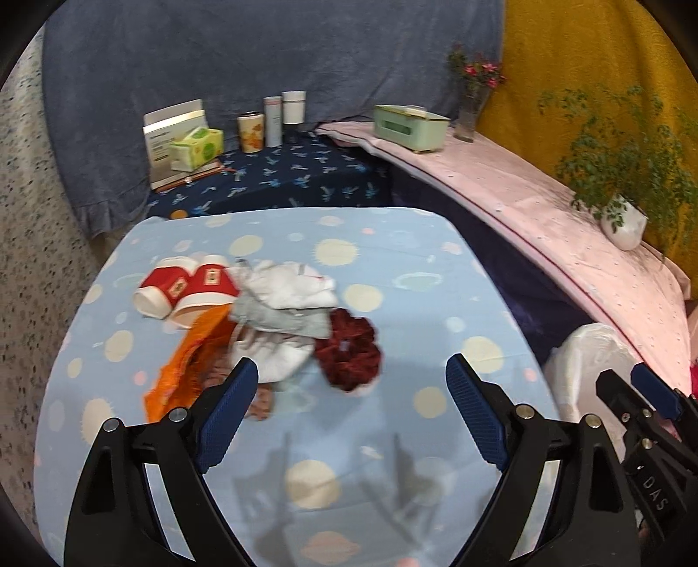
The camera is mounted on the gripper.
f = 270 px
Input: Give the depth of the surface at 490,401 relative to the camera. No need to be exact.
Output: 3 in
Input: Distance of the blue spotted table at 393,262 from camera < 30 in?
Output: Yep
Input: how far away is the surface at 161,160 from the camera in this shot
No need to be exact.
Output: 25 in
